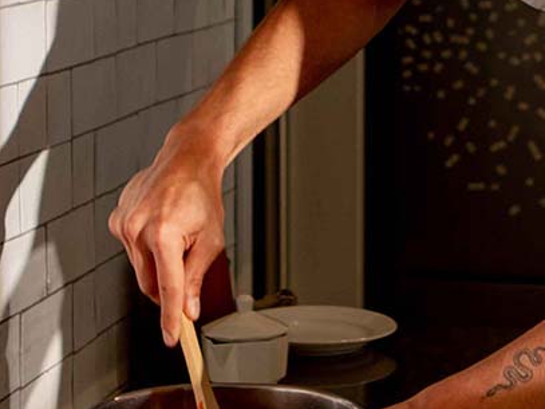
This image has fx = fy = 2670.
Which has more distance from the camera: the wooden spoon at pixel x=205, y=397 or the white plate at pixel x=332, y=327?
the white plate

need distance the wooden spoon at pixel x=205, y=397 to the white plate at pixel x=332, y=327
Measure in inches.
29.5 in

